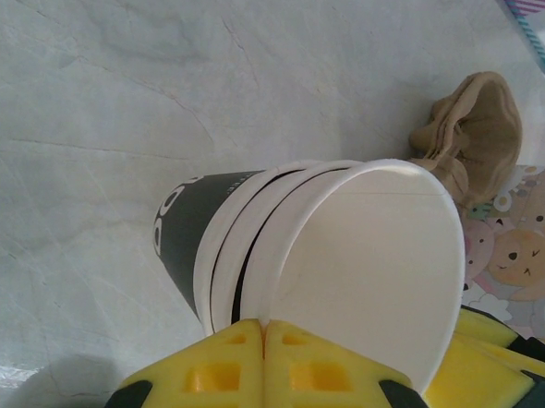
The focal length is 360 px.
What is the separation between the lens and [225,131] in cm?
25.5

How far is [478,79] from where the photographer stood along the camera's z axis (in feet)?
1.02

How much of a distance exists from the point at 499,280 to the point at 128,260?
12.20 inches

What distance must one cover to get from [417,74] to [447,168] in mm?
103

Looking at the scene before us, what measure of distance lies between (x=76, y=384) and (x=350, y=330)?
7.37 inches

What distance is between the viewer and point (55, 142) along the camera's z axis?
0.662 feet

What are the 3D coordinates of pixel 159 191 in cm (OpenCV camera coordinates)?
(-7.5, -0.8, 23.7)

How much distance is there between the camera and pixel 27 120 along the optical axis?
0.633ft

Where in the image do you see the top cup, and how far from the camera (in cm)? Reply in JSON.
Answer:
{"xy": [378, 258], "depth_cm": 15.5}

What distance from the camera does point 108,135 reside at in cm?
21.6

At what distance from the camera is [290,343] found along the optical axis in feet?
0.26

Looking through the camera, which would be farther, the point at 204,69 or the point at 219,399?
the point at 204,69

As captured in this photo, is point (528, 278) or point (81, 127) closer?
point (81, 127)

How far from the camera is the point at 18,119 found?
0.626 ft

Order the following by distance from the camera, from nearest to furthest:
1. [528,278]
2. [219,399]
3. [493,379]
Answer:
[219,399]
[493,379]
[528,278]

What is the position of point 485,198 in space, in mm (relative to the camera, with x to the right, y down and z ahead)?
(199, -5, 342)

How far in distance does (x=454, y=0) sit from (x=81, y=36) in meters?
0.35

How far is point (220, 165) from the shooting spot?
25.7 centimetres
